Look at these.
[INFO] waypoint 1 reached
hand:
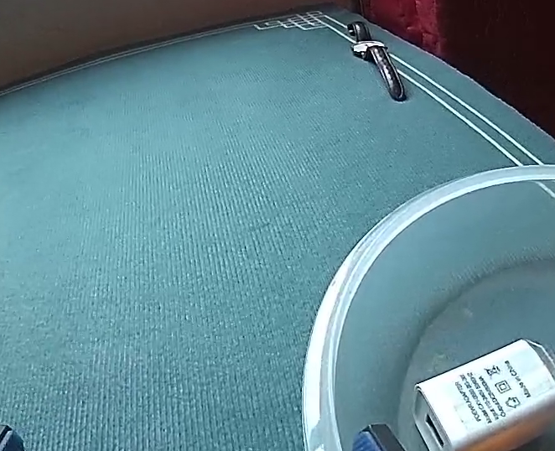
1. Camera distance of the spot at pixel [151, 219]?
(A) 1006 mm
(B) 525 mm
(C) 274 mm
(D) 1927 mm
C
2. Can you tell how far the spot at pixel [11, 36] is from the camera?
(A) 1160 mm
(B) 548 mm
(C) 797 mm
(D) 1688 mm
B
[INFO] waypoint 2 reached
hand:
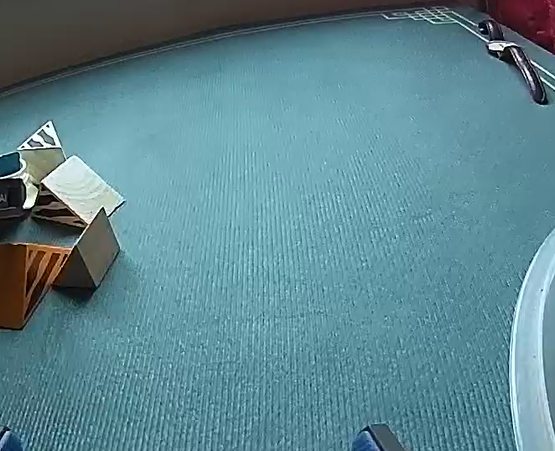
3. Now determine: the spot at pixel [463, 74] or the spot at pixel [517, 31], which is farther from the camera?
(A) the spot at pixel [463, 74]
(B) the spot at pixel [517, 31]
B
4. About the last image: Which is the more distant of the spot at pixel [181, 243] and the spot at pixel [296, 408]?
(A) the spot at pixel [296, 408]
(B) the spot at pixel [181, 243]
B
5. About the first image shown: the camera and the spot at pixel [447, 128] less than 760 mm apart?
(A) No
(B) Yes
B
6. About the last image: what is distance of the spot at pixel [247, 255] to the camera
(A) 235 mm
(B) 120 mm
A
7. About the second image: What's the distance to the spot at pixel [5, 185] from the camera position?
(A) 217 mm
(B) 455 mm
A
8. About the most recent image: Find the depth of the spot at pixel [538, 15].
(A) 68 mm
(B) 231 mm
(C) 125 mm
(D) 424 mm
D
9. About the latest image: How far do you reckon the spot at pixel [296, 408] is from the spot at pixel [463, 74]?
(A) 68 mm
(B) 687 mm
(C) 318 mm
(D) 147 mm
C
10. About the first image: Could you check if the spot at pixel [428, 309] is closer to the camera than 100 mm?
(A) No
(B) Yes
A
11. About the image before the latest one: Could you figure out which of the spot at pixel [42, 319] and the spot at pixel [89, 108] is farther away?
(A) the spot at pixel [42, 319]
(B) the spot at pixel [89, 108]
B
